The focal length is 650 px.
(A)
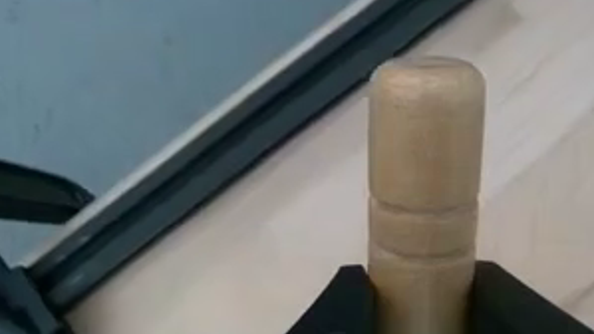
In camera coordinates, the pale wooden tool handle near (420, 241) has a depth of 9 cm.
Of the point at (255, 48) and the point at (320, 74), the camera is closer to the point at (320, 74).
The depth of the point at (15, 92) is 128 cm.
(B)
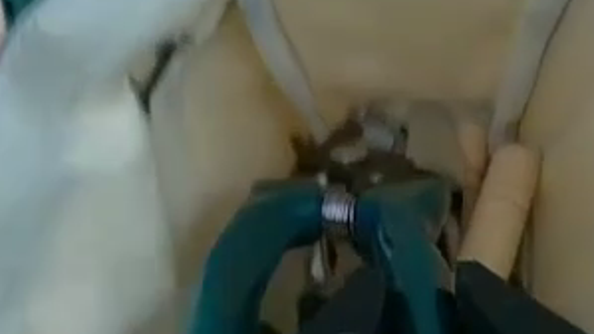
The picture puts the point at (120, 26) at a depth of 12 cm.
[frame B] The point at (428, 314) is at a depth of 9 cm.
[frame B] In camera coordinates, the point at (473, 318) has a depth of 8 cm.
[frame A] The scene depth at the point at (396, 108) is 9 cm.
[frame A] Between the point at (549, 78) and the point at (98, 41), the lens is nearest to the point at (549, 78).
